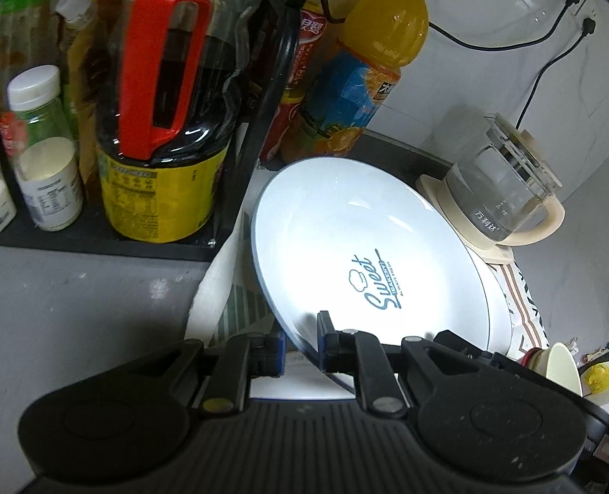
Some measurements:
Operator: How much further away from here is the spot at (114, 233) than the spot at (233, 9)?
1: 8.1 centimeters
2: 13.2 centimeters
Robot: 1
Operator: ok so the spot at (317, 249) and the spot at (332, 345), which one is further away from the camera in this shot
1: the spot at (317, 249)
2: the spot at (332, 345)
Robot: 1
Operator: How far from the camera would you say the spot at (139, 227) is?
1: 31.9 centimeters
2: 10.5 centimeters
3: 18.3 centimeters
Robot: 3
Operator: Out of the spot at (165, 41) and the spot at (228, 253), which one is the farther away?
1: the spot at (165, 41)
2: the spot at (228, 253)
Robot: 2
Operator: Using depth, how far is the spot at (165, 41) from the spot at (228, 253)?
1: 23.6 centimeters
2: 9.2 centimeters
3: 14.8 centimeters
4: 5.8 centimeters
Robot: 3
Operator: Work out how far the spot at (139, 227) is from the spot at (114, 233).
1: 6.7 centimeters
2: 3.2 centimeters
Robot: 2
